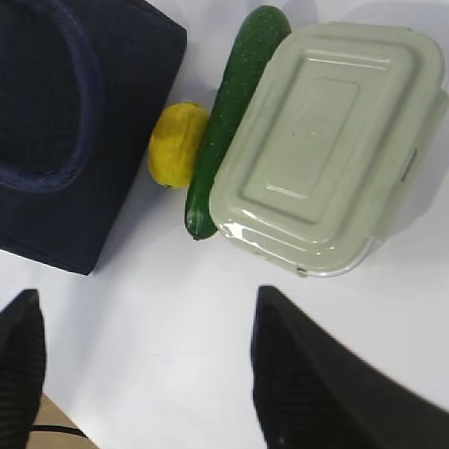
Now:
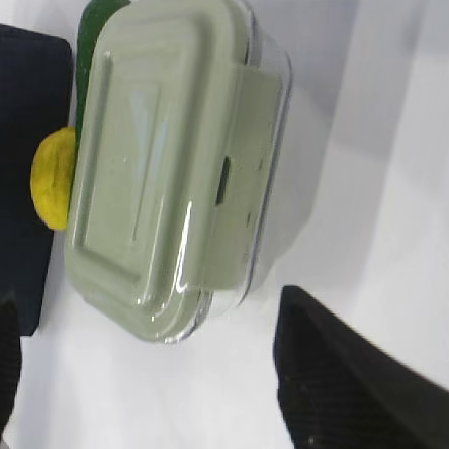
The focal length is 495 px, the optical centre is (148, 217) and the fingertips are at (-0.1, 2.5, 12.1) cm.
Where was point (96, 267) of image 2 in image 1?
[261, 210]
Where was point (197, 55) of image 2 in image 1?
[410, 74]
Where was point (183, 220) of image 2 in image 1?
[369, 188]
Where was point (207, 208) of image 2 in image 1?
[394, 182]
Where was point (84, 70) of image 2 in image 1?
[245, 59]
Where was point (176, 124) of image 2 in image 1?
[380, 117]
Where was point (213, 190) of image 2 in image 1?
[401, 170]
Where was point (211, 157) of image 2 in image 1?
[405, 147]
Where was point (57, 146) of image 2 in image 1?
[188, 114]
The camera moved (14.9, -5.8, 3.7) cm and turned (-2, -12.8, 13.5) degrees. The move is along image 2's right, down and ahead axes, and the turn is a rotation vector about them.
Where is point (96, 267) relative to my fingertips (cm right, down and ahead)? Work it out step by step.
In image 1: (261, 210)
Lens distortion: small
Without the rotation = (261, 210) rotated by (2, 12.8, -13.5) degrees = (378, 149)
Disparity in x = 378 - 96 = 282 px
Pixels from centre = 378 - 148 = 230 px
Depth = (focal length * move right - pixels from centre * move ahead) / disparity = (495 * 14.9 - 230 * 3.7) / 282 = (7375.5 - 851) / 282 = 6524.5 / 282 = 23.1 cm
Right of the camera = (x - centre x) * depth / focal length = (96 - 148) * 23.1 / 495 = -2.4 cm
Down from the camera = (y - centre y) * depth / focal length = (267 - 217) * 23.1 / 495 = 2.3 cm
From the fingertips = (right, down, depth) - fingertips = (-2.4, 2.3, 23.1) - (-0.1, 2.5, 12.1) = (-2.3, -0.2, 11.0) cm
Between the fingers? no
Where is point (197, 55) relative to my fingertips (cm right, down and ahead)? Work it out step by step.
In image 1: (410, 74)
Lens distortion: small
Without the rotation = (410, 74) rotated by (2, 12.8, -13.5) degrees = (524, -51)
Disparity in x = 524 - 197 = 327 px
Pixels from centre = 524 - 148 = 376 px
Depth = (focal length * move right - pixels from centre * move ahead) / disparity = (495 * 14.9 - 376 * 3.7) / 327 = (7375.5 - 1391.2) / 327 = 5984.3 / 327 = 18.3 cm
Right of the camera = (x - centre x) * depth / focal length = (197 - 148) * 18.3 / 495 = 1.8 cm
Down from the camera = (y - centre y) * depth / focal length = (55 - 217) * 18.3 / 495 = -6.0 cm
From the fingertips = (right, down, depth) - fingertips = (1.8, -6.0, 18.3) - (-0.1, 2.5, 12.1) = (1.9, -8.5, 6.2) cm
Between the fingers? no
